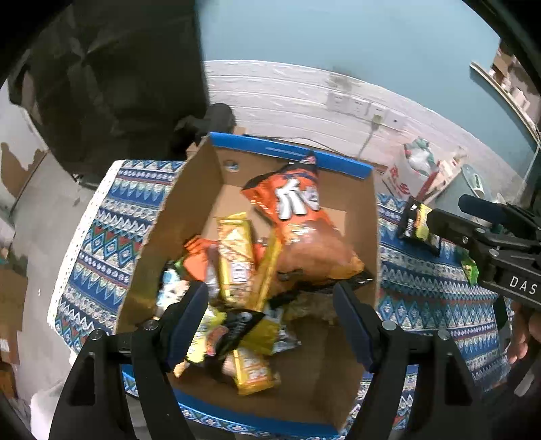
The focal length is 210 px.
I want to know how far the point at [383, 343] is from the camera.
Estimated at 0.064 metres.

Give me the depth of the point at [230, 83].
I'd estimate 0.690 metres.

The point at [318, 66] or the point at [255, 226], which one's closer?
The point at [255, 226].

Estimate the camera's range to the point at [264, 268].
Estimated at 0.223 metres.

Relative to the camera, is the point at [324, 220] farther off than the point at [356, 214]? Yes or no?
No

